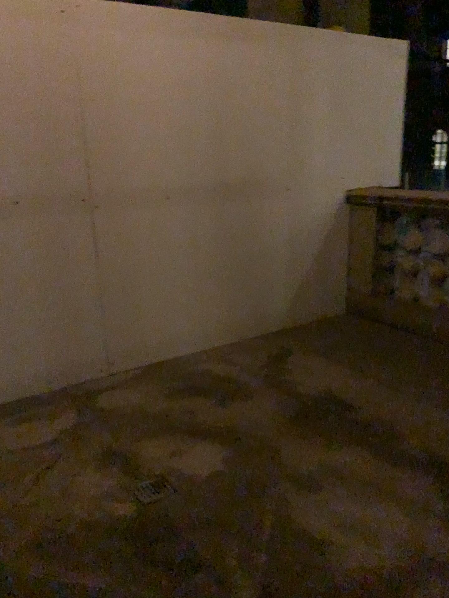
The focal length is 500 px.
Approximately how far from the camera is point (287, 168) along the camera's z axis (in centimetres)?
351

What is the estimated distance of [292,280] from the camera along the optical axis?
3.74 metres

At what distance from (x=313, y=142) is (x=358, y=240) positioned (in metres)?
0.87

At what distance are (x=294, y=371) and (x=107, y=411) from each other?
3.75 feet

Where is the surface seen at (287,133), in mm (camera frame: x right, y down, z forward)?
(440, -1095, 3443)

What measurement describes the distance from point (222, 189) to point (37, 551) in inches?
90.7

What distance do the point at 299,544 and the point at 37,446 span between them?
1.29 m

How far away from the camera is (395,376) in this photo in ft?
9.75

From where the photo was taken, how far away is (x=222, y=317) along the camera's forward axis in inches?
138

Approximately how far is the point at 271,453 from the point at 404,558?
0.73m

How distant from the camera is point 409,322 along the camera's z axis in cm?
368

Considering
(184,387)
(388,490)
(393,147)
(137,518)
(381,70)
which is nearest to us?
(137,518)

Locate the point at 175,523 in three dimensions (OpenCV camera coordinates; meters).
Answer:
(-0.18, 0.85, 1.84)

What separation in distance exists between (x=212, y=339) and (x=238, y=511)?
1668 mm

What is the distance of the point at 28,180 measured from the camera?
8.73 ft

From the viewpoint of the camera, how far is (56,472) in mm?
2148

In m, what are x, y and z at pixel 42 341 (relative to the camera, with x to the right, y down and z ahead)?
(-1.03, 0.28, 2.84)

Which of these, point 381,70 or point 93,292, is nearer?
point 93,292

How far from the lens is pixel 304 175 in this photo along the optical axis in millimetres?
3607

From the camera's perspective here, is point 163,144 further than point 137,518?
Yes

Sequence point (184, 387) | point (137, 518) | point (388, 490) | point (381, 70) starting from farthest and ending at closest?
point (381, 70), point (184, 387), point (388, 490), point (137, 518)

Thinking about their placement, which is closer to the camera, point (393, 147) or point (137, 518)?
point (137, 518)

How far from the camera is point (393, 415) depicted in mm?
2527
